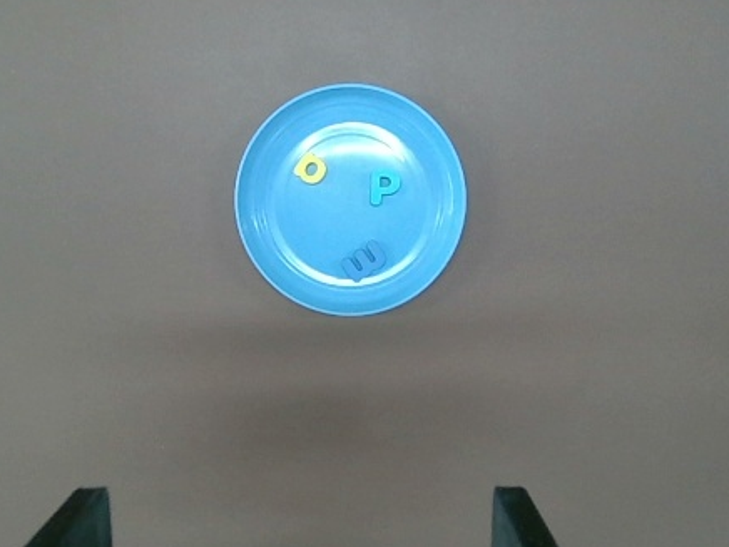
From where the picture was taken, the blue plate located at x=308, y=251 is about 57 cm away.
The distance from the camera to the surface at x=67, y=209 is 57 cm.
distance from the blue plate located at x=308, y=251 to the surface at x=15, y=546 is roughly 40 cm
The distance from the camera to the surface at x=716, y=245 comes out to 59 cm.
